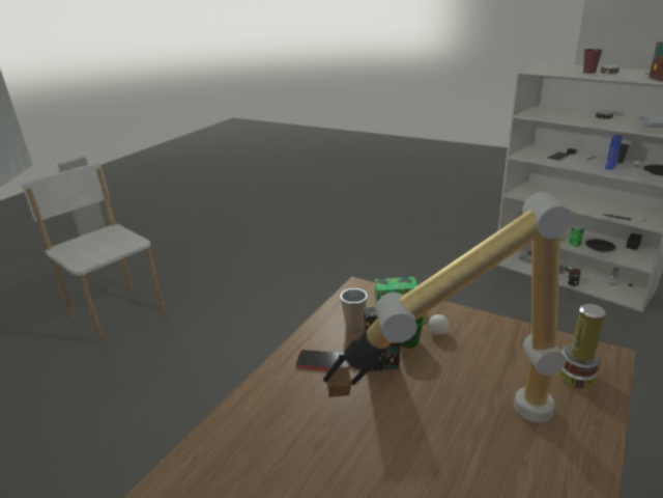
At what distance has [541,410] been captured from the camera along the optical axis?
1.13 metres

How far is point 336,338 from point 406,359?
21.1cm

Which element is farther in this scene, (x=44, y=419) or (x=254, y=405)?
(x=44, y=419)

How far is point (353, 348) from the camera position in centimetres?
101.0

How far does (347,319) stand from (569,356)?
0.57 meters

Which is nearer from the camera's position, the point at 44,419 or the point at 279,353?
the point at 279,353

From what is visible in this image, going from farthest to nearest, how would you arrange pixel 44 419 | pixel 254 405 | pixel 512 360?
pixel 44 419
pixel 512 360
pixel 254 405

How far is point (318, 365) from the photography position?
133.5 cm

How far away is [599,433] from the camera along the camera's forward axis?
111.1 centimetres

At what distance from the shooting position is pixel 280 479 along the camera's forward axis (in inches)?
41.15

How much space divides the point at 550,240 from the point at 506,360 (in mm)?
498

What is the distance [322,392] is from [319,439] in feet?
0.47

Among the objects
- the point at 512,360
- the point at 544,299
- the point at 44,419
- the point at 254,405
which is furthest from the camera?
the point at 44,419

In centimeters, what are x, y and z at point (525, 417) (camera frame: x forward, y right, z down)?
(114.8, 43.8, 37.9)

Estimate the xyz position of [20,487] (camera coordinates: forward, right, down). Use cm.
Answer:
(201.7, -123.2, 94.1)

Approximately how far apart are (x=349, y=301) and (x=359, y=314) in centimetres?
6.4

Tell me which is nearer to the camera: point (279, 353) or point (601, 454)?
point (601, 454)

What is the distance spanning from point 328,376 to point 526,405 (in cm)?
46.0

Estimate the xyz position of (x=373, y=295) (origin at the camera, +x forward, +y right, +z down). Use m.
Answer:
(1.633, 0.134, 0.148)

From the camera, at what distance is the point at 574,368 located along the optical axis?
121.3 cm

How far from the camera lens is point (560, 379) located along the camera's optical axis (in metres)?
1.26

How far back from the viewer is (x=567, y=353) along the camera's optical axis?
4.068ft

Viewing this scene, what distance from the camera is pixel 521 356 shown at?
52.84 inches
